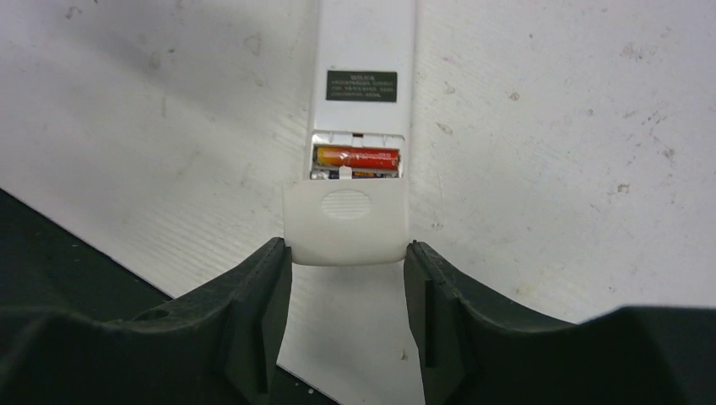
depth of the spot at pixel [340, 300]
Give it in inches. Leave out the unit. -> 7.7
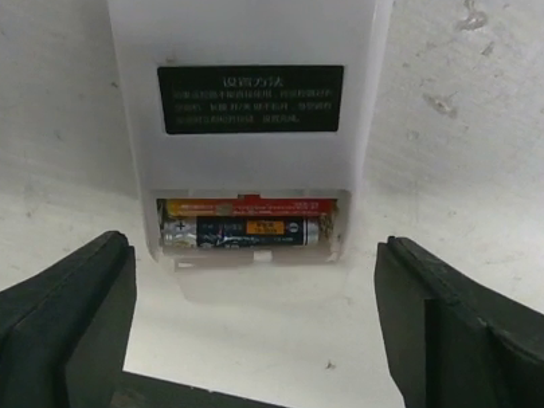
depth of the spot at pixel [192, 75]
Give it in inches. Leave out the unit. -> 4.6
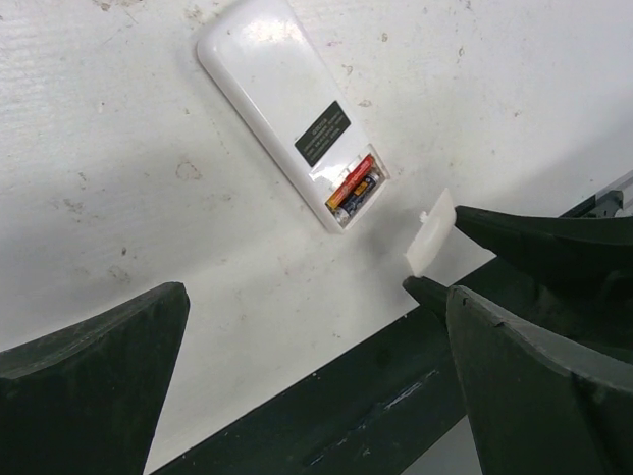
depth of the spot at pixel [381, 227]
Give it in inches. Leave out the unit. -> 12.0
